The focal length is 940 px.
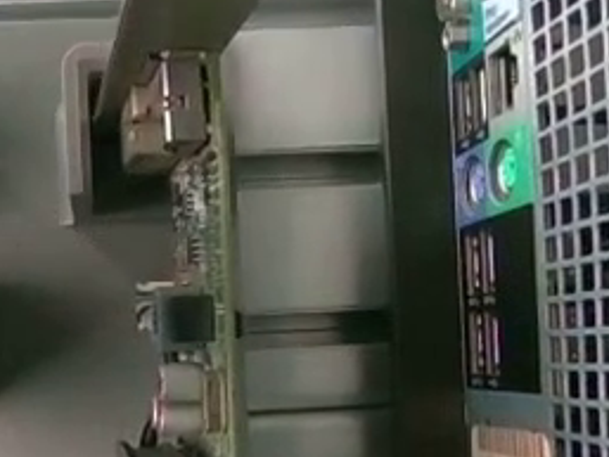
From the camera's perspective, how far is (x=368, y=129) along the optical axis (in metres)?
0.241

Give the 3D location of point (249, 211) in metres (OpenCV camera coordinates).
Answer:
(-0.014, -0.004, 0.234)

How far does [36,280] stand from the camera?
21.6cm

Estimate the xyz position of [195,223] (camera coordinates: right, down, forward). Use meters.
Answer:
(-0.018, -0.001, 0.154)

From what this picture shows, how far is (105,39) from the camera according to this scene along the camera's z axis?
231mm

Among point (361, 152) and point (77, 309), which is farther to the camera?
point (361, 152)

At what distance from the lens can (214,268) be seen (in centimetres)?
14.6

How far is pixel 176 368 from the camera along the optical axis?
15.0cm

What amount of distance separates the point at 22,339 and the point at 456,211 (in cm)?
10.5

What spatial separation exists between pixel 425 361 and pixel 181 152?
9.1cm

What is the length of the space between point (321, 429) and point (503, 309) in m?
0.057

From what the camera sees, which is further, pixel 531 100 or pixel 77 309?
pixel 77 309

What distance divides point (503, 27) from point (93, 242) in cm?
10.0

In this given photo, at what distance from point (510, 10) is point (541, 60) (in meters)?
0.017

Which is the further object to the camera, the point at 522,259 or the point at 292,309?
the point at 292,309

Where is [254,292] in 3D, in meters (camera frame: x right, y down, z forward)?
(-0.013, 0.016, 0.231)

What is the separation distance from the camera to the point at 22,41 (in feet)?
0.742

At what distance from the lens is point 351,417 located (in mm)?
232

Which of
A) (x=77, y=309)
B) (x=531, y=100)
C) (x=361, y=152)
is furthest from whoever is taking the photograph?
(x=361, y=152)

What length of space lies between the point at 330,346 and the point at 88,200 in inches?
2.96

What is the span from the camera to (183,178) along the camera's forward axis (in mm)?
160

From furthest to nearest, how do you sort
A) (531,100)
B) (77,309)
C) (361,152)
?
(361,152) > (77,309) > (531,100)

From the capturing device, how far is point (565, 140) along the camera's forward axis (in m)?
0.178
